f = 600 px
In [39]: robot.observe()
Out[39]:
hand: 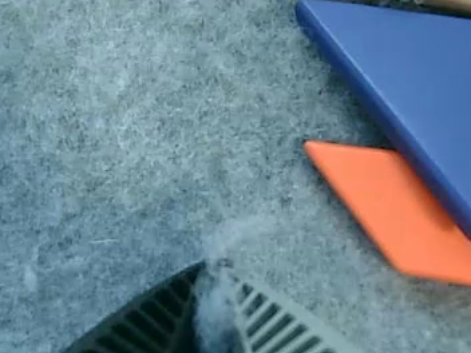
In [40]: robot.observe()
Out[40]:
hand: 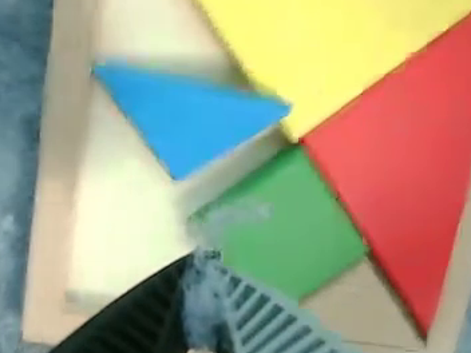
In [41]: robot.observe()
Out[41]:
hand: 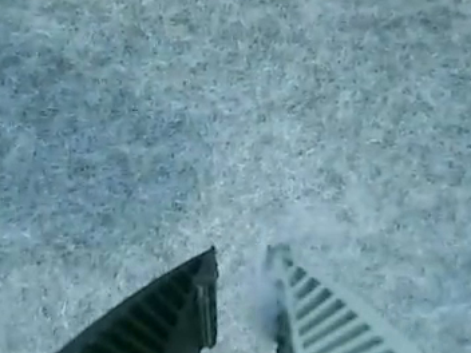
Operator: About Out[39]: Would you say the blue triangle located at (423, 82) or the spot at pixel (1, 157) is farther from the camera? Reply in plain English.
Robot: Farther: the spot at pixel (1, 157)
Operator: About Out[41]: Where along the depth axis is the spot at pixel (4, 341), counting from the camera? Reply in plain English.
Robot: 6.5 in.
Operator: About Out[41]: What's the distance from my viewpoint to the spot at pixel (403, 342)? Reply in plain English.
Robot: 3.9 in or so.
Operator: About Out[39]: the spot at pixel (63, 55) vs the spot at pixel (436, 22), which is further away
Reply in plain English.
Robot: That would be the spot at pixel (63, 55).
